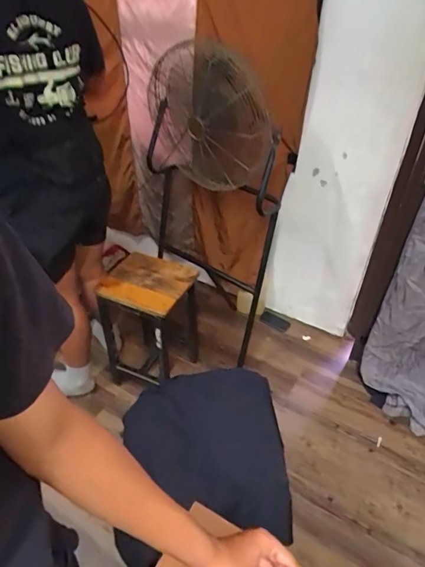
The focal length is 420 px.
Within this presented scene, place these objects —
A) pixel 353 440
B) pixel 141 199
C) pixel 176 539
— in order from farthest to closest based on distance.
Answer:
pixel 141 199
pixel 353 440
pixel 176 539

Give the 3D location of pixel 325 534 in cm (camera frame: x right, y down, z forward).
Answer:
(36.9, 81.9, 136.2)

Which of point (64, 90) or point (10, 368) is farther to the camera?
point (64, 90)

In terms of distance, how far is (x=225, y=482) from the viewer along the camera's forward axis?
95.3 centimetres

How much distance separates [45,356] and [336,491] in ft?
4.654

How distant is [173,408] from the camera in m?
1.079

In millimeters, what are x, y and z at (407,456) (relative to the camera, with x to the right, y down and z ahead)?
(747, 661, 1598)

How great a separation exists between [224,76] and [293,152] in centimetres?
49.1

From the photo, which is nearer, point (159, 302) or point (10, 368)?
point (10, 368)

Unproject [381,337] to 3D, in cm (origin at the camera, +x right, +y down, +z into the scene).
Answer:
(71.9, 23.0, 177.6)

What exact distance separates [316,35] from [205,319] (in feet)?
4.505

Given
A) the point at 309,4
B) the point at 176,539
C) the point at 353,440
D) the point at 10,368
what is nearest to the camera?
the point at 10,368

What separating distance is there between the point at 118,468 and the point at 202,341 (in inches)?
57.79

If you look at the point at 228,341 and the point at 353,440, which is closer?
the point at 353,440

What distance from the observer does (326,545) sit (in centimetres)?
134.5

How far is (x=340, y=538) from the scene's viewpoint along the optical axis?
1.352 metres

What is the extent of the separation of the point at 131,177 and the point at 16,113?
1.030 meters

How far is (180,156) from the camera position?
5.178ft

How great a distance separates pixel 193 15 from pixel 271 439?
129.8 cm

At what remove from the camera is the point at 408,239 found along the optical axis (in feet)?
5.065

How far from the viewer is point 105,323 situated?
1.594 m

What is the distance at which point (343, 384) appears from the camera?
6.032 feet

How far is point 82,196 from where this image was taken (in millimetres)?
1246
